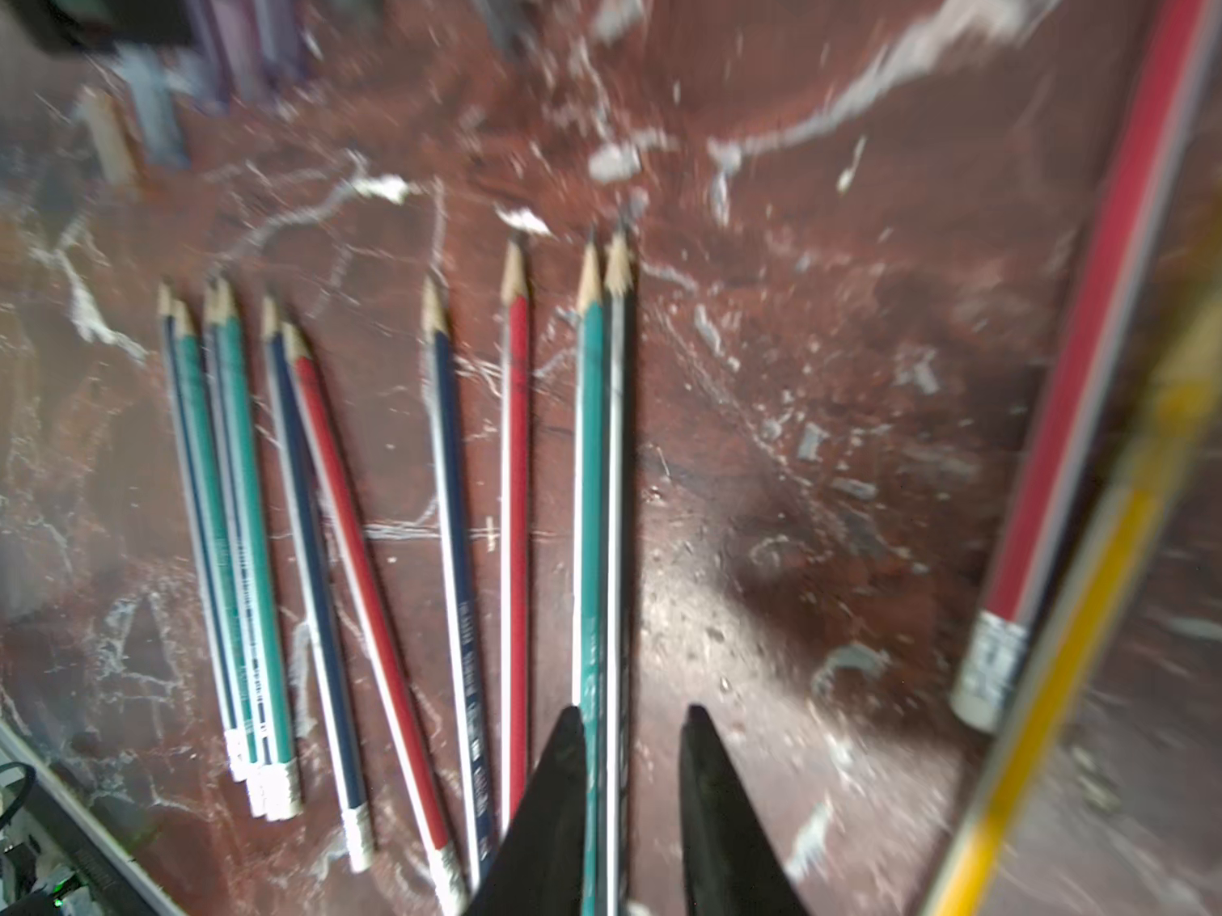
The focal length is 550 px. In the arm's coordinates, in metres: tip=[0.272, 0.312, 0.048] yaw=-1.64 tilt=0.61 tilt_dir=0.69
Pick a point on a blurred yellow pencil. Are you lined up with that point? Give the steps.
Blurred yellow pencil: pixel (1107, 574)
Where the gripper would land if lowered vertically: (700, 652)
Error right in the picture ≈ 0.071 m
Error up in the picture ≈ 0.029 m
Picture right, in the arm's axes = (cos(yaw), sin(yaw)) = (cos(-1.64), sin(-1.64)) = (-0.069, -0.998)
Picture up, in the arm's axes = (-sin(yaw), cos(yaw)) = (0.998, -0.069)
Move = error right * picture right + error up * picture up = 0.071 * (-0.069, -0.998) + 0.029 * (0.998, -0.069) = (0.024, -0.073) m
Goal = tip + move = (0.272, 0.312) + (0.024, -0.073) = (0.296, 0.239) m
Distance to move = sqrt(0.024^2 + (-0.073)^2) = 0.077 m
Lined up (within 0.02 m)? 0.077 >= 0.02, so no
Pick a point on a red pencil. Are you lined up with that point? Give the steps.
Red pencil: pixel (1084, 382)
Where the gripper would land if lowered vertically: (700, 652)
Error right in the picture ≈ 0.067 m
Error up in the picture ≈ 0.058 m
Picture right, in the arm's axes = (cos(yaw), sin(yaw)) = (cos(-1.64), sin(-1.64)) = (-0.069, -0.998)
Picture up, in the arm's axes = (-sin(yaw), cos(yaw)) = (0.998, -0.069)
Move = error right * picture right + error up * picture up = 0.067 * (-0.069, -0.998) + 0.058 * (0.998, -0.069) = (0.053, -0.071) m
Goal = tip + move = (0.272, 0.312) + (0.053, -0.071) = (0.325, 0.241) m
Distance to move = sqrt(0.053^2 + (-0.071)^2) = 0.089 m
Lined up (within 0.02 m)? 0.089 >= 0.02, so no
